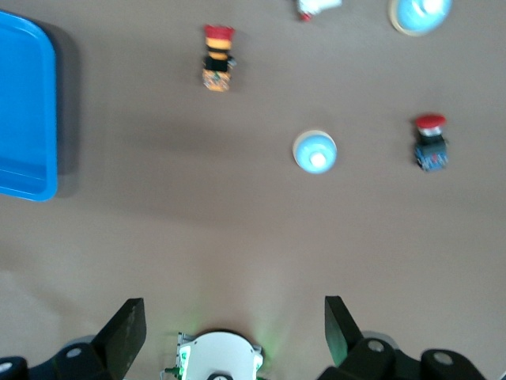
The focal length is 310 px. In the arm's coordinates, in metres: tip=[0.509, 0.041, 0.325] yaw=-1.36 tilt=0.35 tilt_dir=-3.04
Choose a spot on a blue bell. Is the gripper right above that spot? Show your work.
Blue bell: pixel (415, 17)
Spot straight below the gripper: (253, 132)
Gap right in the picture ~ 0.197 m
Gap up in the picture ~ 0.149 m
Picture right, in the arm's axes = (cos(yaw), sin(yaw)) = (cos(-1.36), sin(-1.36)) = (0.209, -0.978)
Picture up, in the arm's axes = (-sin(yaw), cos(yaw)) = (0.978, 0.209)
Move = gap right * picture right + gap up * picture up = 0.197 * (0.209, -0.978) + 0.149 * (0.978, 0.209) = (0.187, -0.162) m
Goal = tip + move = (0.509, 0.041) + (0.187, -0.162) = (0.696, -0.121) m
Length of the move = sqrt(0.187**2 + (-0.162)**2) = 0.247 m
Lined up (within 0.02 m)? 0.247 >= 0.02, so no
